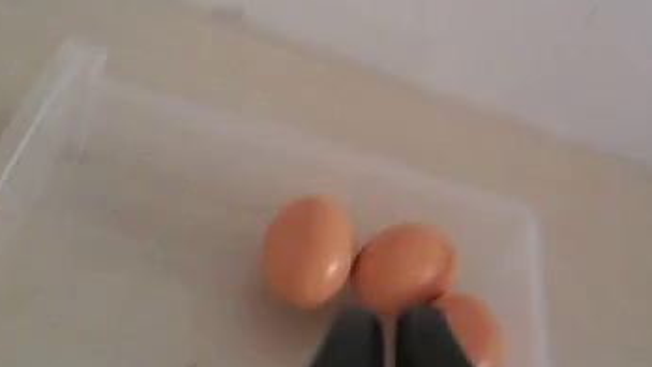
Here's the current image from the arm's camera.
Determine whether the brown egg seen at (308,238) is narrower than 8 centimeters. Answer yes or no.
Yes.

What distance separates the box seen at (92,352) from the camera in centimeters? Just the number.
40.7

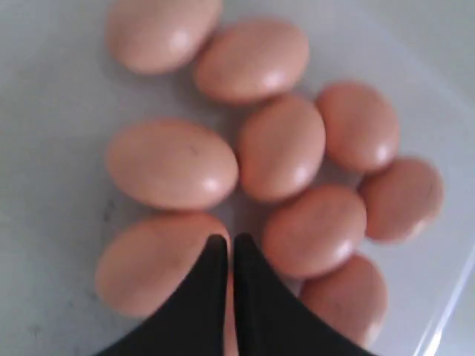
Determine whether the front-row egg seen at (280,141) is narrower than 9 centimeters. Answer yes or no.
Yes.

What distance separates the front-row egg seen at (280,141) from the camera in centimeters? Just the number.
16.7

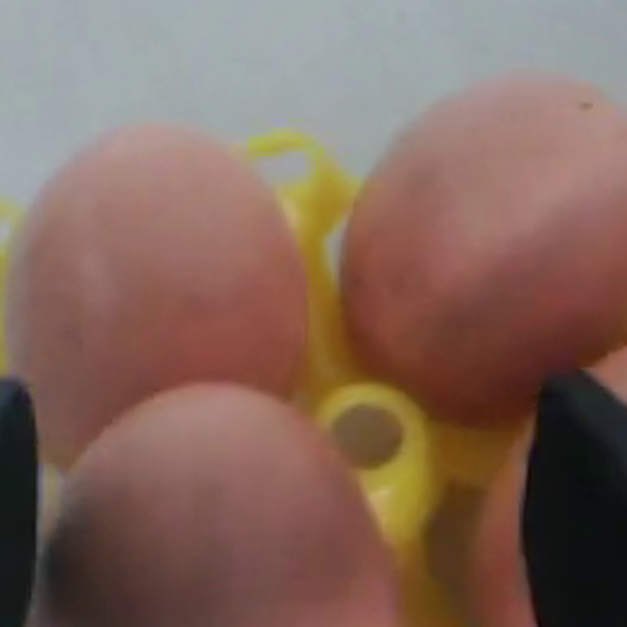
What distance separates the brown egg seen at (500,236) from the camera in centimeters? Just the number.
15.9

